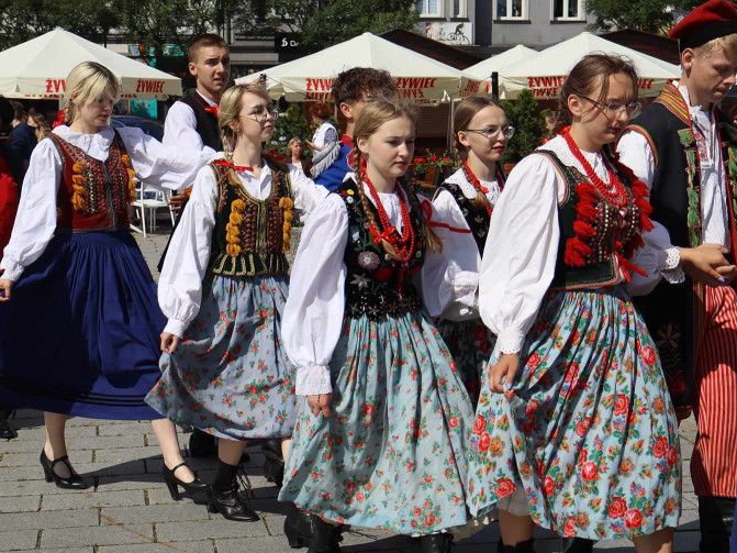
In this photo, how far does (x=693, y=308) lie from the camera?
13.8ft

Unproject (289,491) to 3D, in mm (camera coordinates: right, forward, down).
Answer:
(-271, 4299, 737)

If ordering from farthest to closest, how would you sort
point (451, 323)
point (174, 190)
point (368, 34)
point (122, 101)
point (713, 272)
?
1. point (122, 101)
2. point (368, 34)
3. point (174, 190)
4. point (451, 323)
5. point (713, 272)

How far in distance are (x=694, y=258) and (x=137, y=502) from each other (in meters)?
2.76

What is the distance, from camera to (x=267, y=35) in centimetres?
4042

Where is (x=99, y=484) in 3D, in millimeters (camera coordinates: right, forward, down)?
(-1245, 5813, 961)

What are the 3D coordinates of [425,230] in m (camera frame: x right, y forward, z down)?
(0.20, 4.38, -0.16)

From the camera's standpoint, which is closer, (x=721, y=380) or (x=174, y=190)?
(x=721, y=380)

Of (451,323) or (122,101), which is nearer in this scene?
(451,323)

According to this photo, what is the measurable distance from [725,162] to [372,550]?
1.95 metres

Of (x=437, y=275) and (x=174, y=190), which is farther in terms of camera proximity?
(x=174, y=190)

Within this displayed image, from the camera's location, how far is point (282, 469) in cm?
561

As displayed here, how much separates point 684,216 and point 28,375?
3053mm

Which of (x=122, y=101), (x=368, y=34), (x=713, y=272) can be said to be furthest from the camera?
(x=122, y=101)

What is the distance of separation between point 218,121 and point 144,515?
1735 mm

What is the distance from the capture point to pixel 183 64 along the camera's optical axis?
37659 mm

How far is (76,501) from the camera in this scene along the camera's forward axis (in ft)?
18.1

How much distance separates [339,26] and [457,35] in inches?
248

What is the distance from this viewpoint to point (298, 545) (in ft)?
16.0

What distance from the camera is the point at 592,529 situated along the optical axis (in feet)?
12.1

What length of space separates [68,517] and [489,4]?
41870mm

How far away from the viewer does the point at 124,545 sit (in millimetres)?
4890

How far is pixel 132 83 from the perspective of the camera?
1565cm
